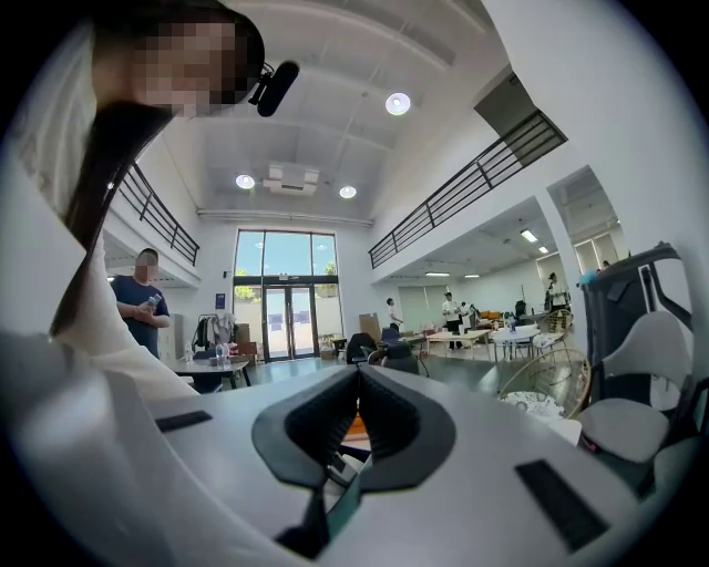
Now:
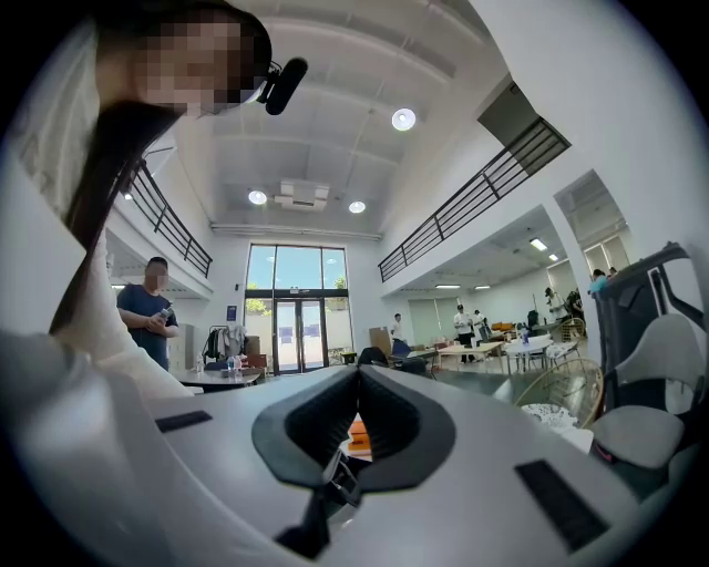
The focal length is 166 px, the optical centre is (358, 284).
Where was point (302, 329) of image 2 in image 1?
[292, 316]
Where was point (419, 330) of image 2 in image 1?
[408, 317]
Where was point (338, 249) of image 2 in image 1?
[328, 235]
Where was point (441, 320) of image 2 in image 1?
[430, 307]
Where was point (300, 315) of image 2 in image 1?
[290, 301]
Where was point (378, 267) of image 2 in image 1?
[368, 253]
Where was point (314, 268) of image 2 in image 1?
[303, 254]
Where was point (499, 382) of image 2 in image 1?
[485, 369]
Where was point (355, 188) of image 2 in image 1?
[346, 173]
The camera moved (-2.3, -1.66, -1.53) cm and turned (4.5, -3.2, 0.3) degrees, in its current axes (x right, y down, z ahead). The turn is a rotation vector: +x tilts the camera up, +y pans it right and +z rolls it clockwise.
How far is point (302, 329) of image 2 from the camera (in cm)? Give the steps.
Match in image 1: (292, 316)
Lens distortion: small
Corrected for the turn = (292, 316) rotated by (-4.5, 3.2, -0.3) degrees = (302, 329)
Disparity in x = 302 - 302 = 0 px, too small to triangulate
Estimated depth: about 486.1 cm
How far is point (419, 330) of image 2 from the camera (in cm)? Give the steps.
Match in image 1: (408, 317)
Lens distortion: small
Corrected for the turn = (408, 317) rotated by (-4.5, 3.2, -0.3) degrees = (420, 331)
Disparity in x = 420 - 419 = 1 px, too small to triangulate
Estimated depth: about 550.8 cm
